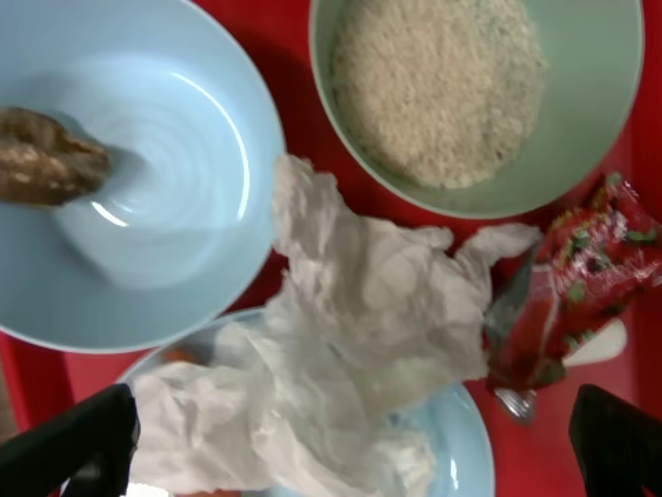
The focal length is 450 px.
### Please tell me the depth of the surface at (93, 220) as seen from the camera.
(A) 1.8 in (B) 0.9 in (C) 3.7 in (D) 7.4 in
D

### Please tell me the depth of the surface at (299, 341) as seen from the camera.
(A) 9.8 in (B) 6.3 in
B

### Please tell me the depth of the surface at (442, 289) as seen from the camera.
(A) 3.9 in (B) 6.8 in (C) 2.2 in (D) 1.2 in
B

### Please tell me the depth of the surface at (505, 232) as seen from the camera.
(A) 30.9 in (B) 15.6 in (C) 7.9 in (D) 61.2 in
C

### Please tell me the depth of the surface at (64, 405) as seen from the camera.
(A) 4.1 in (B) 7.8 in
B

